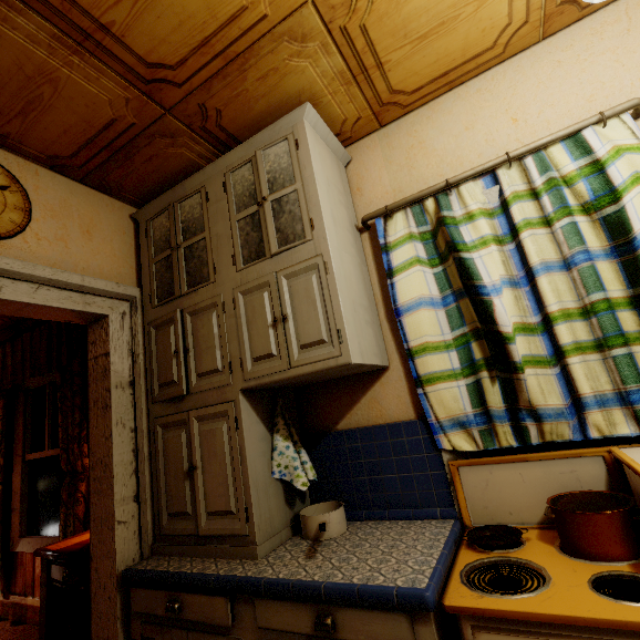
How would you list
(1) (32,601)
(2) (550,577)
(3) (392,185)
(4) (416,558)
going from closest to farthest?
(2) (550,577)
(4) (416,558)
(3) (392,185)
(1) (32,601)

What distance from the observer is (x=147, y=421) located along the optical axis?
79.5 inches

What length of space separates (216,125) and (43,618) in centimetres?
319

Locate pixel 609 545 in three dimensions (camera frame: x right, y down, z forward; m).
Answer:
(0.92, 0.71, 1.14)

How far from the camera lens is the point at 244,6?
4.49 feet

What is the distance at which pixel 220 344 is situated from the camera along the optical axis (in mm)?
1829

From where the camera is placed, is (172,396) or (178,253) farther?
(178,253)

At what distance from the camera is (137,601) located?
5.29 feet

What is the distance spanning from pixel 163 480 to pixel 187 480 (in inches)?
7.4

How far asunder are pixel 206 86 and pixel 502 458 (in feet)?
7.06

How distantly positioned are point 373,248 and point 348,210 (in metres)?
0.26

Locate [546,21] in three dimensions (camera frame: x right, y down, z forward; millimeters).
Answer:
(1050, -1387, 1659)

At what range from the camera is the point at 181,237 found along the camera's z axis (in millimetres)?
2077

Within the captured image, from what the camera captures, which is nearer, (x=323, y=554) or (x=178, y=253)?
(x=323, y=554)

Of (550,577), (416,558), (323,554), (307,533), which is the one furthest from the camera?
(307,533)

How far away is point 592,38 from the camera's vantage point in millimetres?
1649

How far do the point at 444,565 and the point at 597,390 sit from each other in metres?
0.89

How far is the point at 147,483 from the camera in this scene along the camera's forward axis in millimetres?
1922

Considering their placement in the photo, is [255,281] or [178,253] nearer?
[255,281]

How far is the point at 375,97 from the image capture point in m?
1.90

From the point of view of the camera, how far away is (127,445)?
1923 mm

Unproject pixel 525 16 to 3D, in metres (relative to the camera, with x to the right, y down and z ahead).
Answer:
(0.93, -1.38, 1.61)

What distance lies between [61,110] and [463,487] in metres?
2.54
